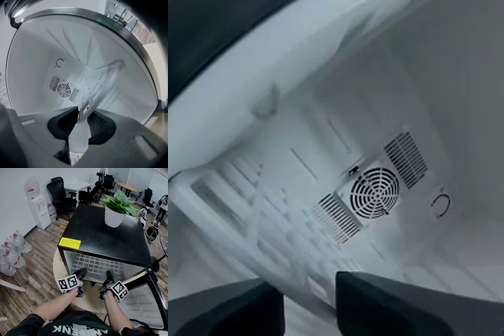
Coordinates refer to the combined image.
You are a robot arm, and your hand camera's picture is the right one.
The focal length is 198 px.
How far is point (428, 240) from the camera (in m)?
0.34
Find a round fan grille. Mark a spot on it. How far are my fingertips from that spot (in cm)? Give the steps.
Where the fingertips would meet: at (321, 270), depth ≈ 11.0 cm
Round fan grille: at (371, 196), depth ≈ 29.5 cm
Forward = object depth - fingertip depth = 29.5 - 11.0 = 18.5 cm
Right of the fingertips ≈ 8.9 cm
Down from the fingertips ≈ -2.7 cm
Distance = sqrt(forward^2 + right^2 + down^2) = sqrt(18.5^2 + 8.9^2 + (-2.7)^2) = 20.7 cm
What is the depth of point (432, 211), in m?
0.33
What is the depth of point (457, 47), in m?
0.15
